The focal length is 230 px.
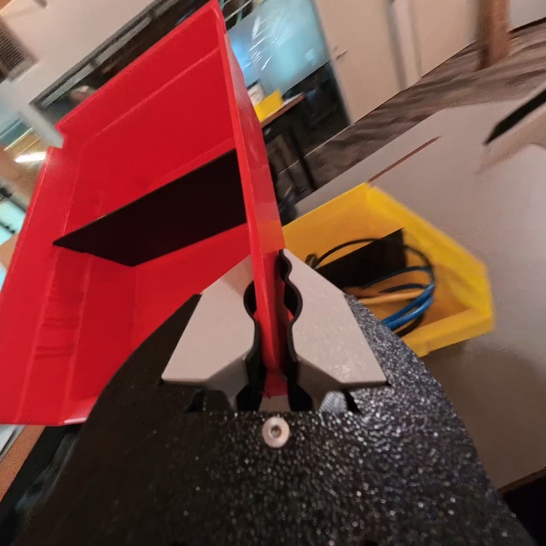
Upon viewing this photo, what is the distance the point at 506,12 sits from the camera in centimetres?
230.8

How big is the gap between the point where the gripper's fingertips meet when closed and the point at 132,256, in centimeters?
18.0

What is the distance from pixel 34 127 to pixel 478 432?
4731 mm

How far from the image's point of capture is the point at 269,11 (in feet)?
9.792

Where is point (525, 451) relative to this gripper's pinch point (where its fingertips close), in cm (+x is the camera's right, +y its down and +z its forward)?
(20.1, 15.7, 3.1)

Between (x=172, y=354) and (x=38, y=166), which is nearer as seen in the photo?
(x=172, y=354)

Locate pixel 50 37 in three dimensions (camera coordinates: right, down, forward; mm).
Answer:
(-2556, -2696, 2628)

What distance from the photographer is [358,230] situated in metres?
0.451

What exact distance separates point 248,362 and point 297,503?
34 millimetres

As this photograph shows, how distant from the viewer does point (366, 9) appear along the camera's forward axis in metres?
3.127

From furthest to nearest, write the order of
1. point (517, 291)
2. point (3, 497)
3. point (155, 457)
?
point (3, 497)
point (517, 291)
point (155, 457)

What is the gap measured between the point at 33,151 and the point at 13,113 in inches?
18.58

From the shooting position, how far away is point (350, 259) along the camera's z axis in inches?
13.69

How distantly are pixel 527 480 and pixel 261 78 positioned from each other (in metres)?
4.325

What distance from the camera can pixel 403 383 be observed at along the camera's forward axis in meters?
0.063

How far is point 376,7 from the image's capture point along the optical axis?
10.282 feet

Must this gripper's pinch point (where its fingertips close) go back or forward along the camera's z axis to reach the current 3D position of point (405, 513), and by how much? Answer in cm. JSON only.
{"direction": "back", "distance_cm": 11.3}

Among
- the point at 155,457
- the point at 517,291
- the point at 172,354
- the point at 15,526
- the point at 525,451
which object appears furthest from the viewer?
the point at 15,526

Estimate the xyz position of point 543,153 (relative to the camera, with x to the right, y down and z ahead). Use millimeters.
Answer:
(462, -205, 391)

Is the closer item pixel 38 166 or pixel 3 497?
pixel 3 497

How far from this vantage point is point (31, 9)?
2.505 m

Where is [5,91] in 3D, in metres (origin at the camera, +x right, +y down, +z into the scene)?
(-3.210, -2.181, 2.747)

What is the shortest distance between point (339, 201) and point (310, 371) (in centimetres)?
41.8

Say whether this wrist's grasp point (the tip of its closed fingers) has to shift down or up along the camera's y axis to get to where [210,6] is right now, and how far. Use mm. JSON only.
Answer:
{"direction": "up", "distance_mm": 197}

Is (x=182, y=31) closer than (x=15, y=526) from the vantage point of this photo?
Yes

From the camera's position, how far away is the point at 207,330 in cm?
7.9

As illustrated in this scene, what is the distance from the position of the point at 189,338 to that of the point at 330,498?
0.054 meters
